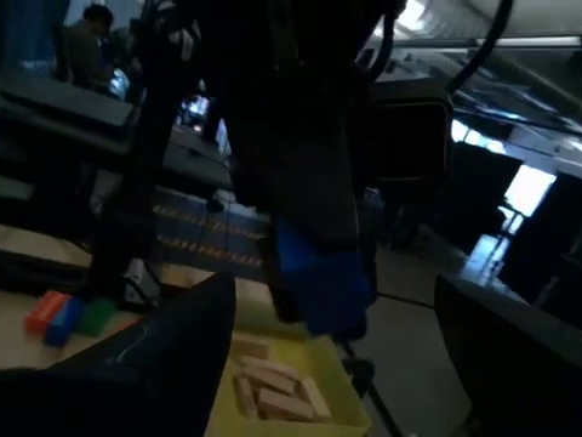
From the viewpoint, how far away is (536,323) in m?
0.074

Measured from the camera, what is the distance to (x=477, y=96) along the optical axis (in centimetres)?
487.9

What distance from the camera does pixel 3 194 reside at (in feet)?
2.899

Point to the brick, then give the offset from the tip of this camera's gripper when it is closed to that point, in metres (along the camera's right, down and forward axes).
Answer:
[323, 285], offset (-0.002, 0.005, 0.030)

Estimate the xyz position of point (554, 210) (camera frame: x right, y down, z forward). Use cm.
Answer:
(293.8, -8.7, 429.2)

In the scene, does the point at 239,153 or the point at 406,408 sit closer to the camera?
the point at 239,153

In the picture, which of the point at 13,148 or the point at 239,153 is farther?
the point at 13,148

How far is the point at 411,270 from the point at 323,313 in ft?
15.136

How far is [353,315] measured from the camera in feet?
0.458

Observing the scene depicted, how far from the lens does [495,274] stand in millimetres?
4667

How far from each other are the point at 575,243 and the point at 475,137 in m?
1.743

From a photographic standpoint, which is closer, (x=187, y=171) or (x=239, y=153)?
(x=239, y=153)

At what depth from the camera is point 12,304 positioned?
544mm

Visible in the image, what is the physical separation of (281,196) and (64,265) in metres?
0.609

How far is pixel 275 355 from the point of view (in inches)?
26.15

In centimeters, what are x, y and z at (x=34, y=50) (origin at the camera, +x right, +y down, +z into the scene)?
(-199.7, -130.7, 310.8)

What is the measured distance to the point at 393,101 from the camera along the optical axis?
20.4cm

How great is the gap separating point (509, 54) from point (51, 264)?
5.495 metres
